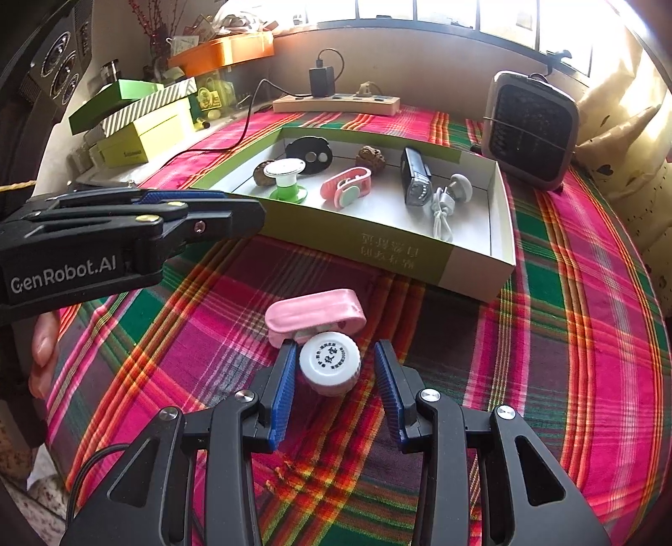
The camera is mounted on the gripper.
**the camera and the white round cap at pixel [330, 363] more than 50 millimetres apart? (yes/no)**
yes

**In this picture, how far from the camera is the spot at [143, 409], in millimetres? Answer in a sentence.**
From where the picture was taken, the spot at [143, 409] is about 110 millimetres away.

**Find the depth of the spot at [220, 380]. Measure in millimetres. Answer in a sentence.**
The distance from the camera to the spot at [220, 380] is 124 millimetres.

